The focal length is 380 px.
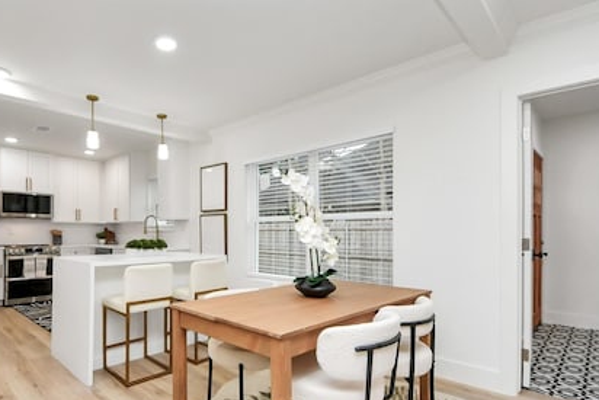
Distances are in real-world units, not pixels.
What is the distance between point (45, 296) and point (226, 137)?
372 cm

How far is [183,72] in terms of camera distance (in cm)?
321

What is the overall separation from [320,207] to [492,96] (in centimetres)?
177

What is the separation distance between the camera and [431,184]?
3263mm

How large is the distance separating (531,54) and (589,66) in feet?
1.09

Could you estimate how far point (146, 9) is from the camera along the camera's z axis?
2.26 meters

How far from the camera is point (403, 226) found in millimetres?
3399

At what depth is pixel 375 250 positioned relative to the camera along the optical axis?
366 cm

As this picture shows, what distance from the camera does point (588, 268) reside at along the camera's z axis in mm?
4905

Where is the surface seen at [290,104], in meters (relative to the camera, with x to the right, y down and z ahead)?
(-0.14, -1.02, 4.20)

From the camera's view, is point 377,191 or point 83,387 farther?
point 377,191

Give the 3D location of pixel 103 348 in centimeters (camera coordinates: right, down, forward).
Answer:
(-159, 121, 285)

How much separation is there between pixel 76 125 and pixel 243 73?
227cm

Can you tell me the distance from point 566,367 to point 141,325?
3565mm

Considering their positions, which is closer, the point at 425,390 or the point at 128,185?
the point at 425,390

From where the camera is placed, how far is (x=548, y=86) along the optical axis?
2.83 m

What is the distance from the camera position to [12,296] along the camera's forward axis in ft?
15.9

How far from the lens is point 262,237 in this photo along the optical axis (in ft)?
15.1

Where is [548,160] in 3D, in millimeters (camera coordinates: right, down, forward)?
(2881, -449, 5163)

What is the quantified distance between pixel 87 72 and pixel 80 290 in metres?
1.83

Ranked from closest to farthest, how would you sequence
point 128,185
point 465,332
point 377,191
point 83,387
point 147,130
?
1. point 83,387
2. point 465,332
3. point 377,191
4. point 147,130
5. point 128,185

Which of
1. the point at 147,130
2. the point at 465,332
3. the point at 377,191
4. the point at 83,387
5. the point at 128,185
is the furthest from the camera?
the point at 128,185

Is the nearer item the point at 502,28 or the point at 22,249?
the point at 502,28
